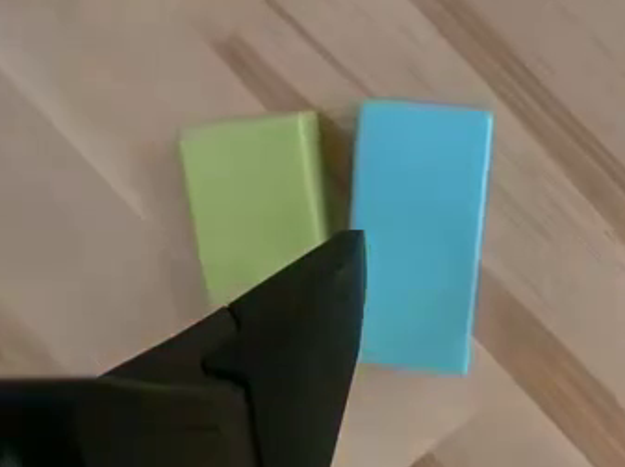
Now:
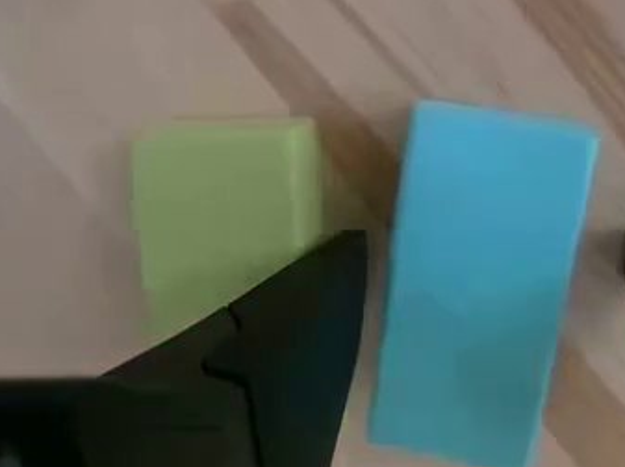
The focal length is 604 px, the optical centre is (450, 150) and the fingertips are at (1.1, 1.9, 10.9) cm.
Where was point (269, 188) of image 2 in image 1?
[287, 167]
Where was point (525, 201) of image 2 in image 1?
[444, 166]
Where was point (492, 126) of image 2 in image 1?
[416, 113]
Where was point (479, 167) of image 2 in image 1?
[409, 143]
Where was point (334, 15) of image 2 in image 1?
[299, 41]
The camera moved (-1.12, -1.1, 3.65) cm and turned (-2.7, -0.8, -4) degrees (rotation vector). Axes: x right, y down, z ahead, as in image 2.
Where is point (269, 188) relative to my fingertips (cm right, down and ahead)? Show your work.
Match in image 1: (287, 167)
Lens distortion: small
With the camera's turn undone = (287, 167) rotated by (2.7, 0.8, 4) degrees = (296, 127)
Parallax in y = 127 - 188 = -61 px
Pixels from centre = 127 - 150 = -23 px
Depth = (focal length * move down - pixels from centre * move ahead) / parallax = (604 * (-1.1) - (-23) * 3.65) / (-61) = (-664.4 - (-83.95)) / (-61) = -580.45 / (-61) = 9.5 cm
Right of the camera = (x - centre x) * depth / focal length = (269 - 450) * 9.5 / 604 = -2.8 cm
Down from the camera = (y - centre y) * depth / focal length = (188 - 150) * 9.5 / 604 = 0.6 cm
Offset = (right, down, depth) - fingertips = (-2.8, 0.6, 9.5) - (1.1, 1.9, 10.9) = (-3.9, -1.3, -1.4) cm
Between the fingers? maybe
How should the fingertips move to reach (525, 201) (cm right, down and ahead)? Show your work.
Match in image 1: (444, 166)
Lens distortion: small
With the camera's turn undone = (444, 166) rotated by (2.7, 0.8, 4) degrees = (452, 137)
Parallax in x = 452 - 525 = -73 px
Pixels from centre = 452 - 450 = 2 px
Depth = (focal length * move right - pixels from centre * move ahead) / parallax = (604 * (-1.12) - 2 * 3.65) / (-73) = (-676.48 - 7.3) / (-73) = -683.78 / (-73) = 9.4 cm
Right of the camera = (x - centre x) * depth / focal length = (525 - 450) * 9.4 / 604 = 1.2 cm
Down from the camera = (y - centre y) * depth / focal length = (201 - 150) * 9.4 / 604 = 0.8 cm
Offset = (right, down, depth) - fingertips = (1.2, 0.8, 9.4) - (1.1, 1.9, 10.9) = (0.1, -1.1, -1.5) cm
Between the fingers? maybe
